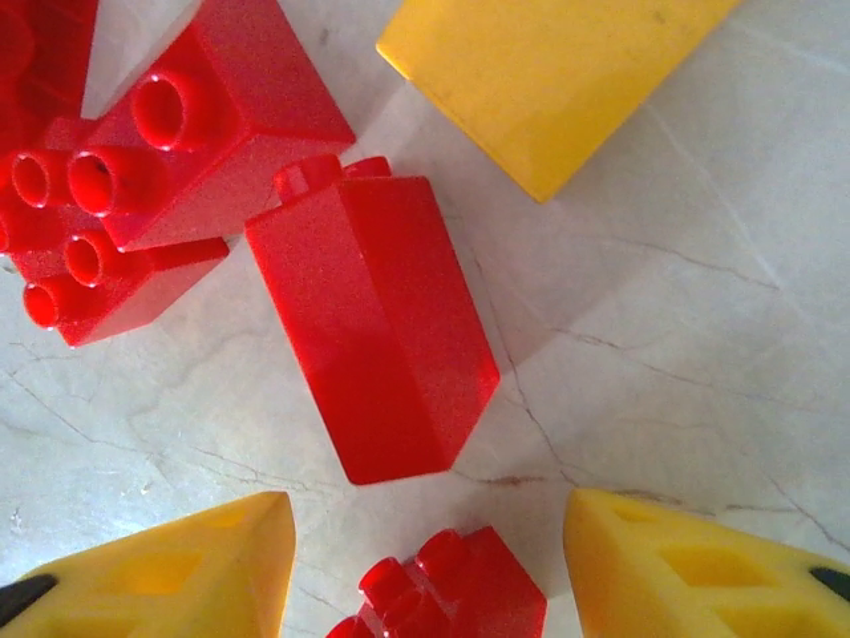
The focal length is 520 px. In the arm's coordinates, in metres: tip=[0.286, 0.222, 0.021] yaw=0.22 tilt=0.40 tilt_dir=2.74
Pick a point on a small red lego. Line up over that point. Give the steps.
Small red lego: pixel (445, 600)
Going straight down, the gripper lands at: (444, 486)
Gap right in the image ≈ 0.006 m
Gap up in the image ≈ -0.007 m
Image right, in the arm's axes = (cos(yaw), sin(yaw)) = (cos(0.22), sin(0.22)) = (0.976, 0.218)
Image up, in the arm's axes = (-sin(yaw), cos(yaw)) = (-0.218, 0.976)
Move = gap right × image right + gap up × image up = 0.006 × (0.976, 0.218) + (-0.007) × (-0.218, 0.976) = (0.007, -0.006) m
Goal = tip + move = (0.286, 0.222) + (0.007, -0.006) = (0.293, 0.216) m
Length of the move = √(0.007² + (-0.006)²) = 0.009 m
Lined up before the move (within 0.02 m)? 0.009 < 0.02, so yes
